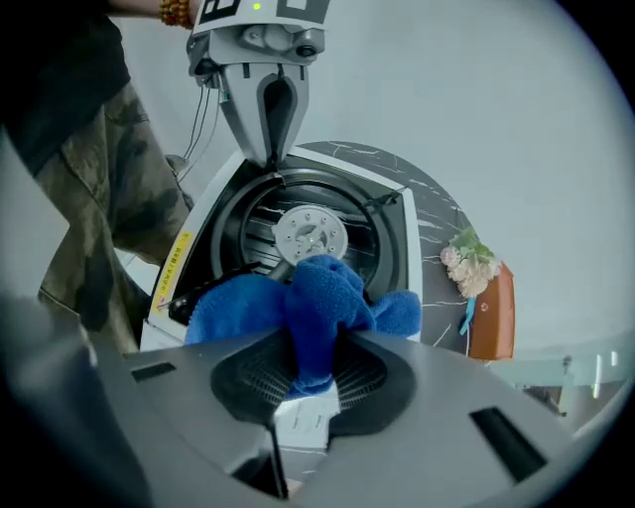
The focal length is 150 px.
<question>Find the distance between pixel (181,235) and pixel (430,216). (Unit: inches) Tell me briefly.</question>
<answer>A straight line from pixel (181,235) to pixel (430,216) would be 18.4 inches long.</answer>
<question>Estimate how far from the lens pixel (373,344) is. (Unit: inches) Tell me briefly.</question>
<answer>The range from the camera to pixel (373,344) is 2.7 inches.</answer>
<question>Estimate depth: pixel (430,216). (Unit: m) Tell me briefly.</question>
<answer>In this image, the depth of pixel (430,216) is roughly 0.323 metres.</answer>
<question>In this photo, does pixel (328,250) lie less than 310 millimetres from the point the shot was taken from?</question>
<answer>yes</answer>
